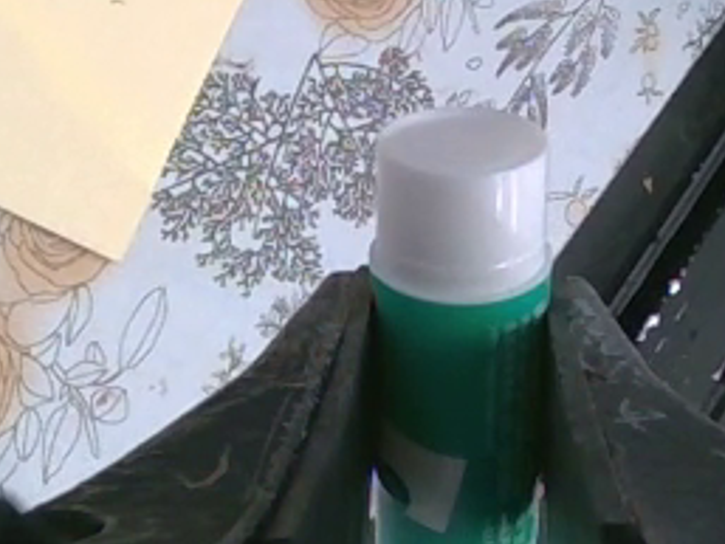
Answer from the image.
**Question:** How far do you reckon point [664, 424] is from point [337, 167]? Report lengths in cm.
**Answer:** 23.0

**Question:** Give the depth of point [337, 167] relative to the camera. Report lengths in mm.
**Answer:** 320

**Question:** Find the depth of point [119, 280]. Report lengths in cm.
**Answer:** 29.1

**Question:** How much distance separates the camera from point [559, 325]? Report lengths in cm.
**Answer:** 12.4

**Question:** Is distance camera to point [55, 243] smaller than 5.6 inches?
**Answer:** No

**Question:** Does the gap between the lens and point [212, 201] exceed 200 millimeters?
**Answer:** Yes

